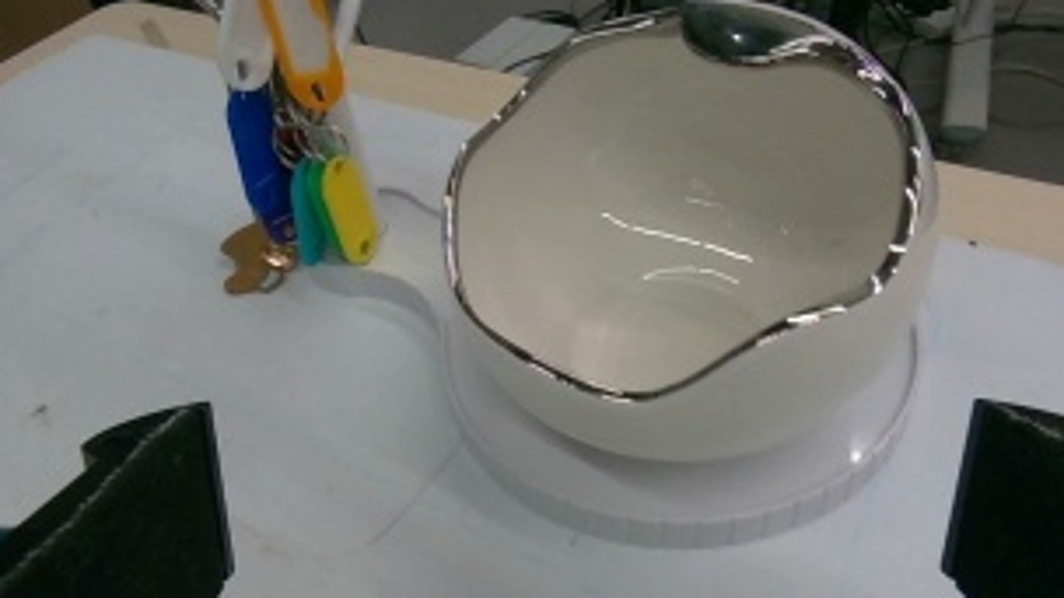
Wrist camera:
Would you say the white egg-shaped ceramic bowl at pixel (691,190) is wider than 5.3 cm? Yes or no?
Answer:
Yes
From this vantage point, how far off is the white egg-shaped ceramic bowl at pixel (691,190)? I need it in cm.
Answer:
25.6
